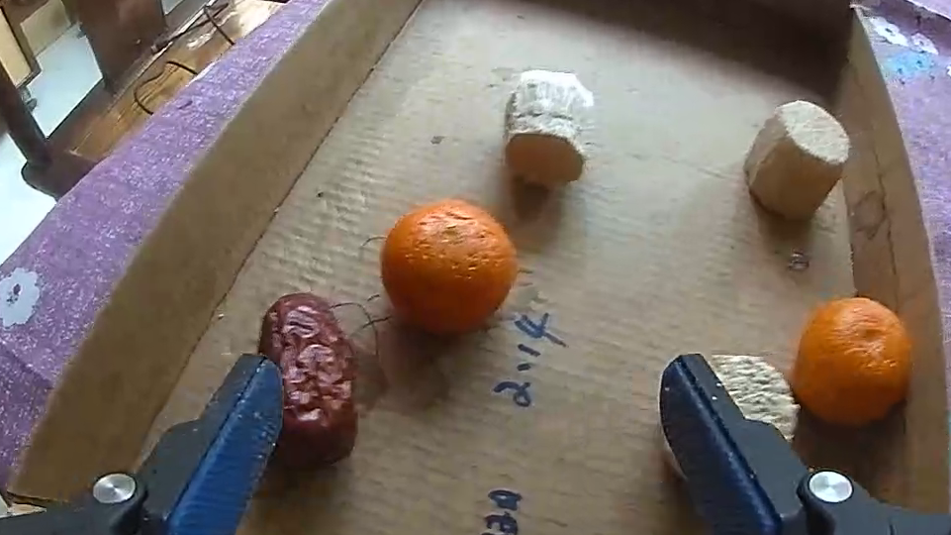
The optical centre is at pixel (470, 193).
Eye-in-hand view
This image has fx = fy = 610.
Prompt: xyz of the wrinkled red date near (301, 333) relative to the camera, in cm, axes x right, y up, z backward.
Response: (-4.0, -3.2, -13.6)

